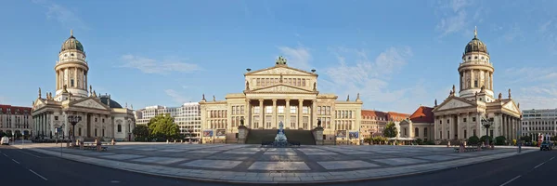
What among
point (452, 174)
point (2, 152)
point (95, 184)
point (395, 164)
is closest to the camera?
point (95, 184)

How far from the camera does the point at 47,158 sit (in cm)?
2986

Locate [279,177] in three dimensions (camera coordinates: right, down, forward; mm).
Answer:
(68, 4116, 17484)

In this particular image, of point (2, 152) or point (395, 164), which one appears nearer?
point (395, 164)

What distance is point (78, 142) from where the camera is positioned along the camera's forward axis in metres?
53.7

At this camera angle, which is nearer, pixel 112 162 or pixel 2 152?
pixel 112 162

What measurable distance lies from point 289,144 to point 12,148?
39.8 m

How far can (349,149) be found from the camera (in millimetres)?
47062

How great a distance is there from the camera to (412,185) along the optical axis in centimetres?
1516

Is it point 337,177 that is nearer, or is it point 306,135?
point 337,177

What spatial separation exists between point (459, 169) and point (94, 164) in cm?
2367

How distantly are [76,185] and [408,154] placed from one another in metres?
29.1

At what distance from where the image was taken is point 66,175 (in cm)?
1822

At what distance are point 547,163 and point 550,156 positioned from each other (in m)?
11.5

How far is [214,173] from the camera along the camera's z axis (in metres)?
18.5

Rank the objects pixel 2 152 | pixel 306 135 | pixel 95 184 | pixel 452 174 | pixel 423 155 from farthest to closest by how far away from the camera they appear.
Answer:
pixel 306 135 > pixel 2 152 > pixel 423 155 > pixel 452 174 > pixel 95 184

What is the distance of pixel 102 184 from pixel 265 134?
5994 centimetres

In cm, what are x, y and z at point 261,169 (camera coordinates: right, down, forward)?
(-98, 438, 2041)

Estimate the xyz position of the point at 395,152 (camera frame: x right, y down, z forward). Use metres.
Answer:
(12.38, 6.36, 37.91)

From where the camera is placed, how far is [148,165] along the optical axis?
22.8 m

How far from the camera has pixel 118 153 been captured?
34281 mm

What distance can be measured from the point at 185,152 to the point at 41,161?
13466mm

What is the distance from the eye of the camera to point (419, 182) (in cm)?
1605
